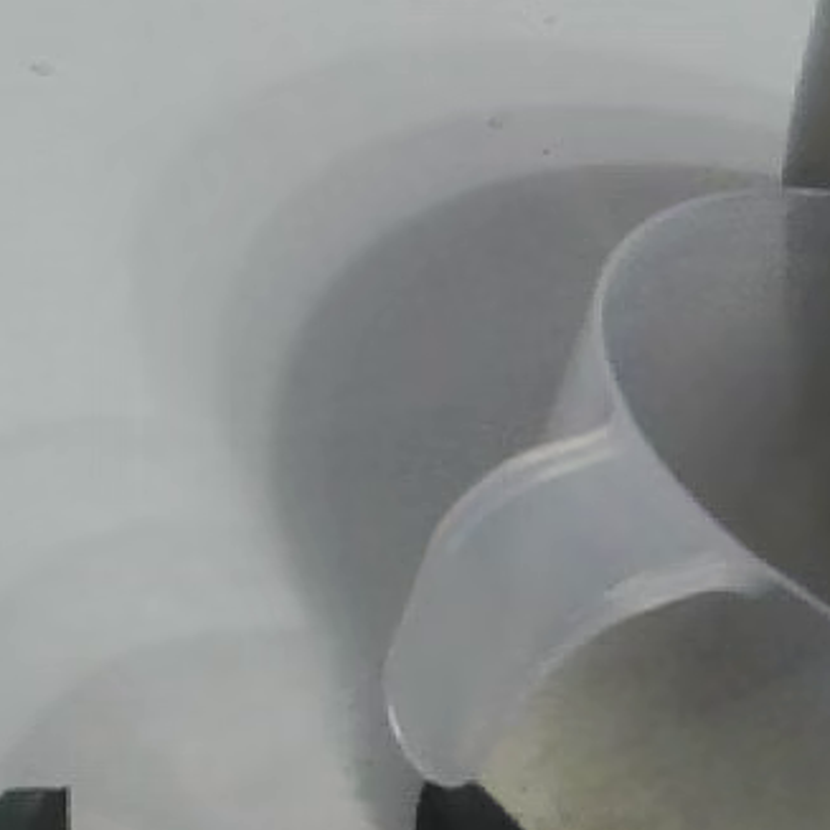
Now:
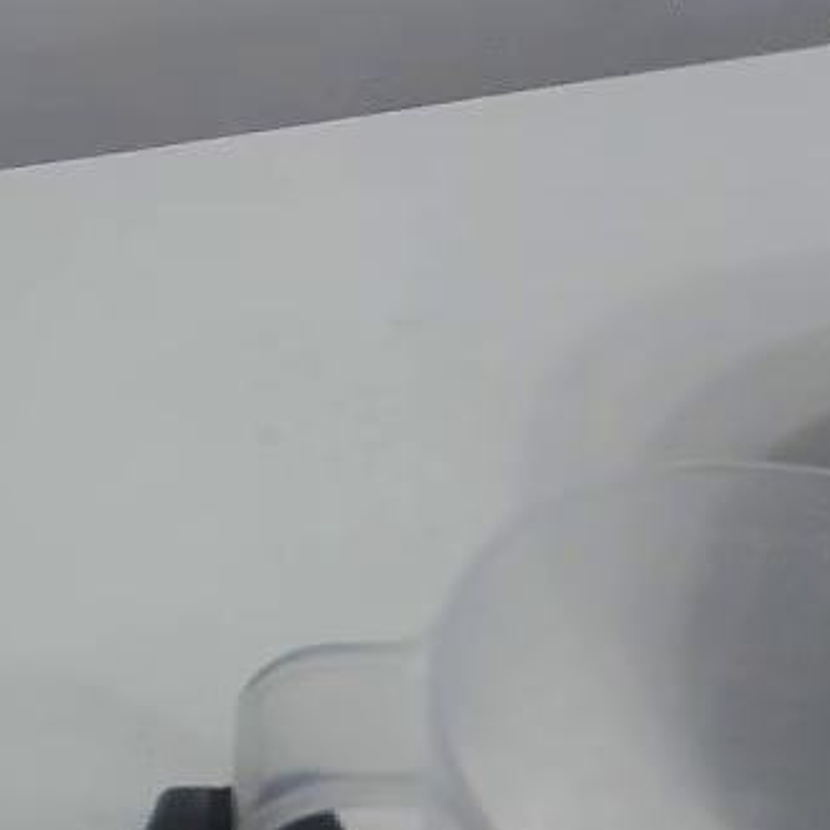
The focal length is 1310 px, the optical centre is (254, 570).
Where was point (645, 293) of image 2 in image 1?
[297, 49]
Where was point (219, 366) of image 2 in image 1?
out of view
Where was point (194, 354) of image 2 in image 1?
out of view
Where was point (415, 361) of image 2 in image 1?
[35, 102]
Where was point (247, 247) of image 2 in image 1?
out of view
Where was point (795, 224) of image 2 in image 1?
out of view
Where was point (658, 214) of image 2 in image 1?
out of view
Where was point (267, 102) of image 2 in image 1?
out of view
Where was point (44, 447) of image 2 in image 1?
out of view
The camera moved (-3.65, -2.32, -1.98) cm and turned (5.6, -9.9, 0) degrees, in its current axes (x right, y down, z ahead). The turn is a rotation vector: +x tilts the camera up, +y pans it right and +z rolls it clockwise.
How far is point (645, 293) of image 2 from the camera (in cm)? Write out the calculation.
Match in image 1: (297, 49)
Lens distortion: small
Without the rotation = (297, 49) rotated by (-5.6, 9.9, 0) degrees = (522, 183)
Shift in x = 522 - 645 = -123 px
Pixels from centre = 522 - 254 = 268 px
Depth = (focal length × move right - pixels from centre × move ahead) / shift = (1310 × (-3.65) - 268 × (-1.98)) / (-123) = (-4781.5 - (-530.64)) / (-123) = -4250.86 / (-123) = 34.6 cm
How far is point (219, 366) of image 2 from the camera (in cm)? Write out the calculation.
Match in image 1: out of view, so can't triangulate
Estimated depth ≈ 32.2 cm
